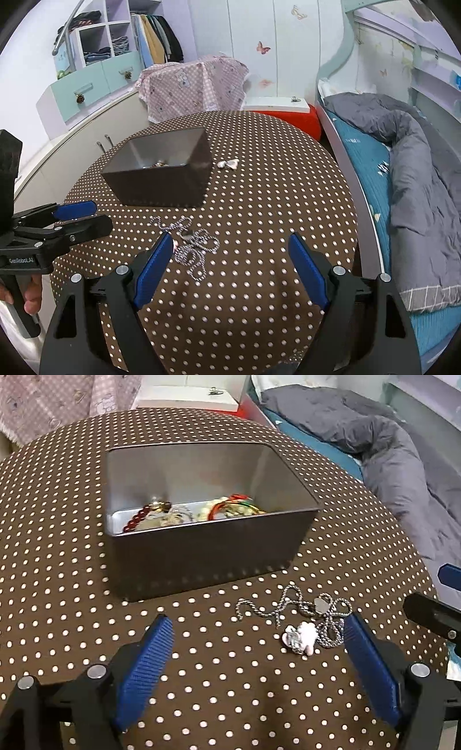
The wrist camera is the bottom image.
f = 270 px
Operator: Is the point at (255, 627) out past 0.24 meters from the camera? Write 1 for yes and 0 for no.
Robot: 0
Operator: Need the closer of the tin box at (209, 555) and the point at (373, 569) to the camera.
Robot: tin box at (209, 555)
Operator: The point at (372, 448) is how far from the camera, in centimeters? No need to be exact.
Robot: 99
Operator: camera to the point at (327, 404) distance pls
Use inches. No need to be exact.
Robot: 48
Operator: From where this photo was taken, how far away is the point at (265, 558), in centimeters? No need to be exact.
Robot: 20
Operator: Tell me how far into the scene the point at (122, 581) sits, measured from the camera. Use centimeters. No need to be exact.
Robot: 16
